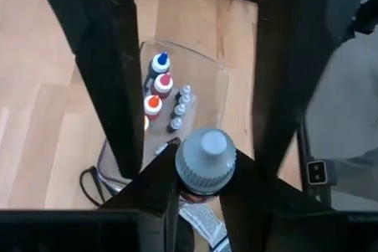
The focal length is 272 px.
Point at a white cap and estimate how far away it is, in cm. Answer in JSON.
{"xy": [205, 158], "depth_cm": 7.7}
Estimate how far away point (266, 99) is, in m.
0.076
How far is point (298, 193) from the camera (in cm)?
6.5
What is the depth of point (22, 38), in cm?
48.4
